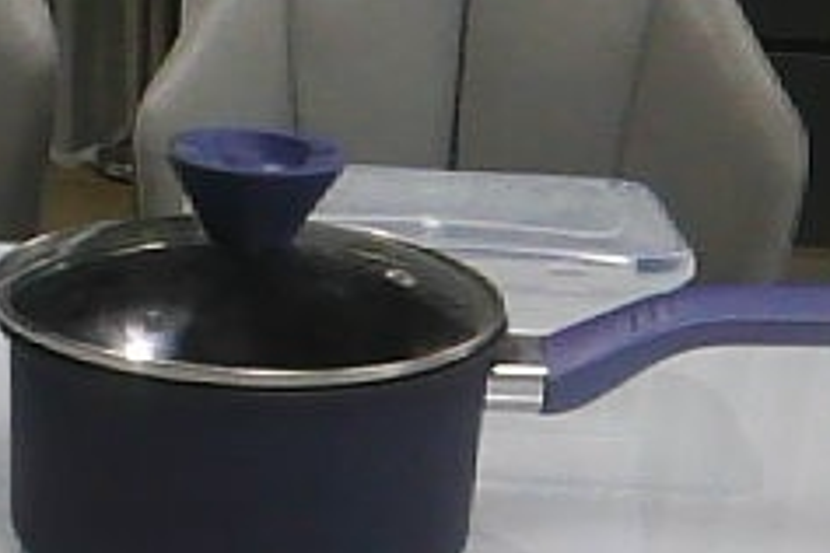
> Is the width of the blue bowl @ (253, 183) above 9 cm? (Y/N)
N
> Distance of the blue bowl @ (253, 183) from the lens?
I'd estimate 56 cm.
